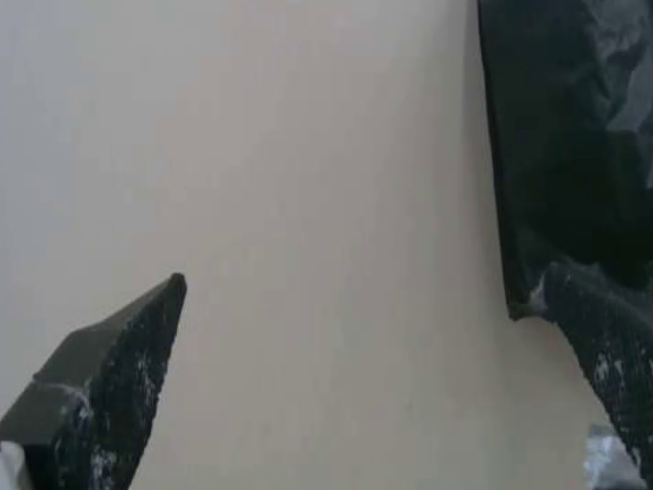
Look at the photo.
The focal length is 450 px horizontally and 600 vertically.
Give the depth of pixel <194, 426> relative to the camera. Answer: ~493 mm
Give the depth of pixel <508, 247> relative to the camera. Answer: ~432 mm
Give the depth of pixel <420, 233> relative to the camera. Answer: ~459 mm
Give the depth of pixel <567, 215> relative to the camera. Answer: ~409 mm
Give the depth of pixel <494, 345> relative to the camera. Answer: ~475 mm
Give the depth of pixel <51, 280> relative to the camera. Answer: ~474 mm
